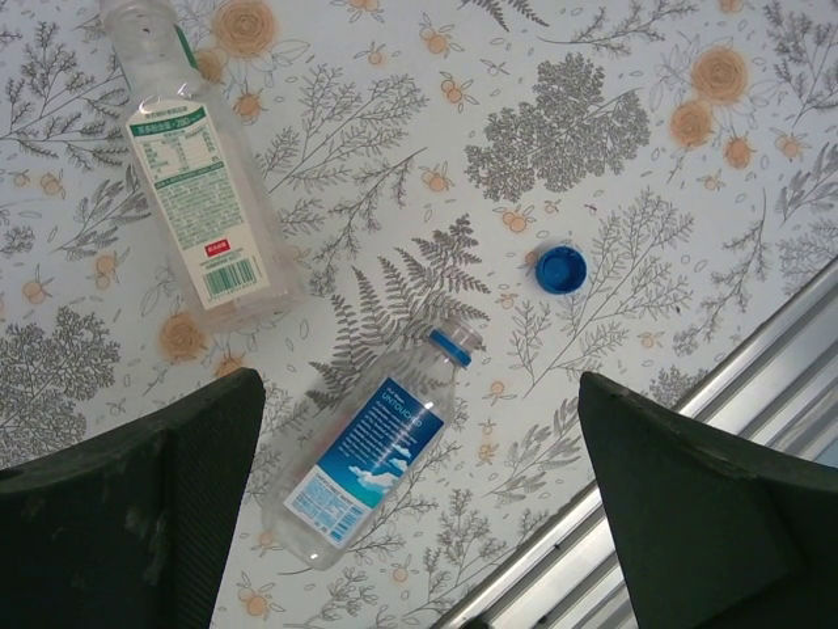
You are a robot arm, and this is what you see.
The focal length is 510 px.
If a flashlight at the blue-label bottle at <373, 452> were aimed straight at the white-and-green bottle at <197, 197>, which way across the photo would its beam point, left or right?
left
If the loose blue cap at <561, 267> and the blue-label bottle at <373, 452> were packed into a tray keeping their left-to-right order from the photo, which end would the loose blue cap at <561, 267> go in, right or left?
right
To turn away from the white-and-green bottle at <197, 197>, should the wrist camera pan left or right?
right
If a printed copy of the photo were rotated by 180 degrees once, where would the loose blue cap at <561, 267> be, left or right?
left
